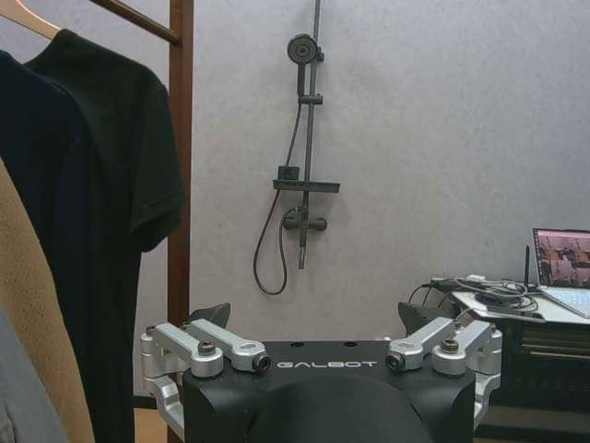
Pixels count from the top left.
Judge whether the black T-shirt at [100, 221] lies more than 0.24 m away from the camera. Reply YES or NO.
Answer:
YES
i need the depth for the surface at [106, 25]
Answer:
1.60 m
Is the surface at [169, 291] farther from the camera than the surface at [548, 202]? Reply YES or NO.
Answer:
NO
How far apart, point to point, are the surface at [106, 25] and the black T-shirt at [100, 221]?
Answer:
1.56 m
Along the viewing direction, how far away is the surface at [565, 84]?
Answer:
1.52 m
